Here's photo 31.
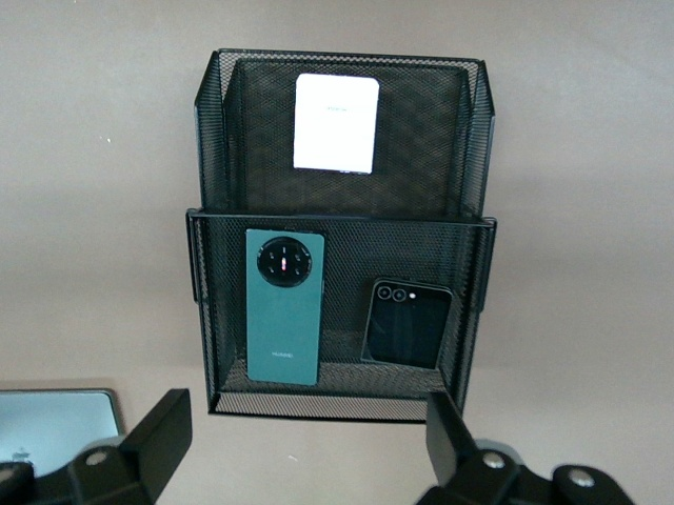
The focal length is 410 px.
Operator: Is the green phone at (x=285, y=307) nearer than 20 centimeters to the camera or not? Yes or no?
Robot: No.
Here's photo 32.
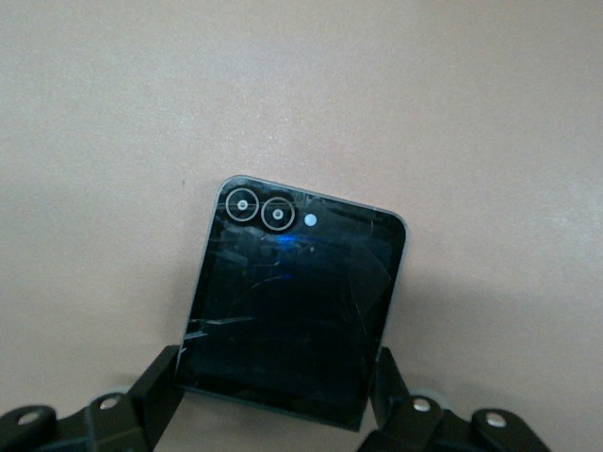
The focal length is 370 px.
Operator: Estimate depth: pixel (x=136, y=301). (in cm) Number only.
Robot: 14.8
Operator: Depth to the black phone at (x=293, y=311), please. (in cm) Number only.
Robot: 13.9
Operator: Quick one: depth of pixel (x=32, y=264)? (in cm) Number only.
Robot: 14.7
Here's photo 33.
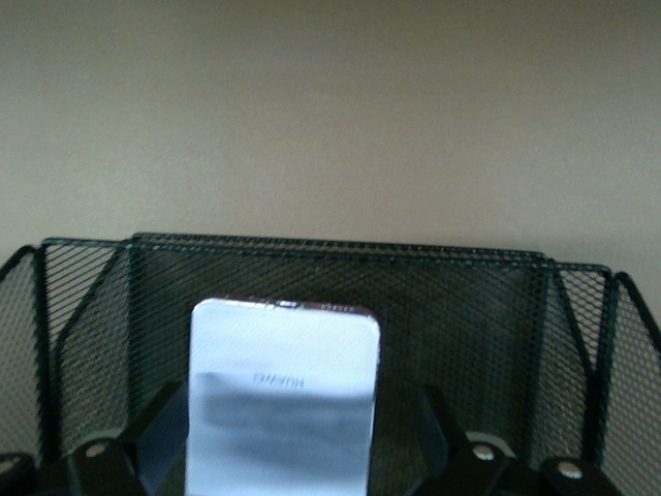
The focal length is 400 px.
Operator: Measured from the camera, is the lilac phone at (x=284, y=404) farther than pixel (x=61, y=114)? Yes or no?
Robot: No.
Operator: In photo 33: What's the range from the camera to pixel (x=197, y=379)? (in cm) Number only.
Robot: 15.8
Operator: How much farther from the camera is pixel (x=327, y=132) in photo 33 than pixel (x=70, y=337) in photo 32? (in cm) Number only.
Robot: 8.1
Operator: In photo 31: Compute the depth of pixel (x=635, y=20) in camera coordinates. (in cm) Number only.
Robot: 41.5
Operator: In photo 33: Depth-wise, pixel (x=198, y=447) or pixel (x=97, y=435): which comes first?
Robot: pixel (x=198, y=447)
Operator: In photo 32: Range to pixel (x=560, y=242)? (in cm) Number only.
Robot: 14.9
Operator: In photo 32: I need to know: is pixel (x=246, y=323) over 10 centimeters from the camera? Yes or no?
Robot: Yes.
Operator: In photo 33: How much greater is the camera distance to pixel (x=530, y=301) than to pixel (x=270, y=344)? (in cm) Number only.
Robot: 7.0
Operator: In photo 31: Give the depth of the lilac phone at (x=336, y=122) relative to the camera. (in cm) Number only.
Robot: 38.6
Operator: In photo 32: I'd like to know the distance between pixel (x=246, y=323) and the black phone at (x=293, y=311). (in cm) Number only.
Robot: 1.9
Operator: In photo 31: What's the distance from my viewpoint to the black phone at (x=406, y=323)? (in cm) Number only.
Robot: 36.9
